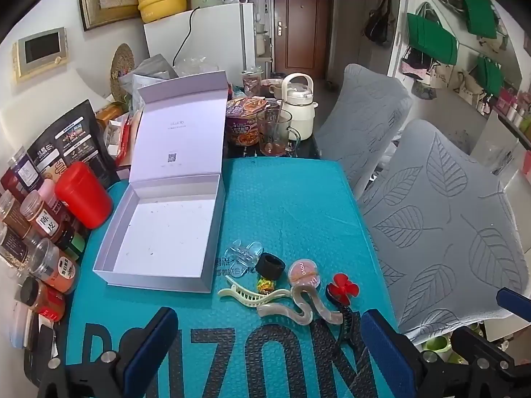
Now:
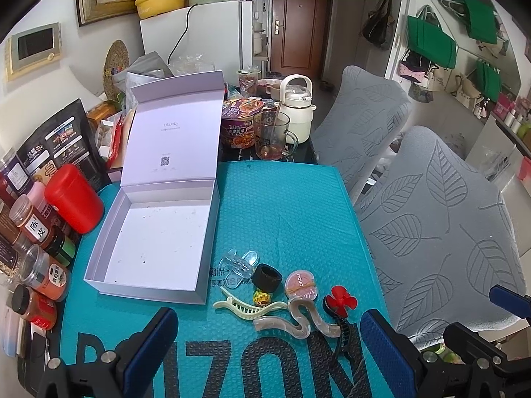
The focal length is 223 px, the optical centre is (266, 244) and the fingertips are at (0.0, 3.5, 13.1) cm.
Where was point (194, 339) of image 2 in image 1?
[198, 327]
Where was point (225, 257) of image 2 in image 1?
[230, 248]
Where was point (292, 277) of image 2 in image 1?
[295, 265]
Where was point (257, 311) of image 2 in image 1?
[261, 298]
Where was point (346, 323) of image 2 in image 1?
[349, 311]
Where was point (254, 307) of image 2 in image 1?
[258, 294]
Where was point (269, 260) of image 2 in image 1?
[272, 250]
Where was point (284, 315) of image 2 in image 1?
[287, 302]
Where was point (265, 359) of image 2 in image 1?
[269, 346]
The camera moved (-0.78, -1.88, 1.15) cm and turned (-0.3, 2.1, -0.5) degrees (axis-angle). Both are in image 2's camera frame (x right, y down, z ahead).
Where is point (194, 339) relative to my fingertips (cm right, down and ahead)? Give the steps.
In image 1: (198, 327)
Lens distortion: too large to triangulate
Estimated depth ≈ 30.5 cm
Right of the camera ≈ -11.1 cm
Down from the camera ≈ 14.6 cm
From the fingertips = (right, down, depth) - fingertips = (-11.1, 14.6, 30.5) - (0.0, 3.5, 13.1) = (-11.1, 11.1, 17.4) cm
If I closed now, would that point be between the fingertips? no
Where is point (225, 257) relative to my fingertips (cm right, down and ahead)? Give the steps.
In image 1: (230, 248)
Lens distortion: too large to triangulate
Estimated depth ≈ 37.9 cm
Right of the camera ≈ -7.1 cm
Down from the camera ≈ 2.3 cm
From the fingertips = (right, down, depth) - fingertips = (-7.1, 2.3, 37.9) - (0.0, 3.5, 13.1) = (-7.1, -1.2, 24.8) cm
If I closed now, would that point be between the fingertips? no
